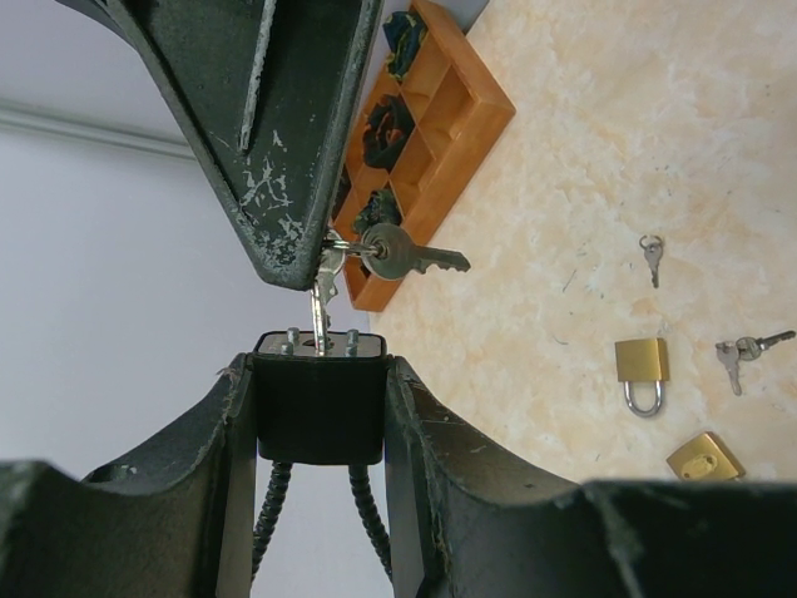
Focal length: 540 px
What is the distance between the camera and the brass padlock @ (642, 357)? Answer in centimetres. Roughly 40 centimetres from the viewpoint.
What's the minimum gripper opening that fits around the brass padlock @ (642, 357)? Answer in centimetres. Probably around 3 centimetres.
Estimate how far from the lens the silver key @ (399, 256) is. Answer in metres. It's about 0.15 metres away.
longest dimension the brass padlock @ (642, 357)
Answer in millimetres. I'd guess 58 millimetres.
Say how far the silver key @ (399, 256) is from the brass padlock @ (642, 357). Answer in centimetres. Approximately 33 centimetres.
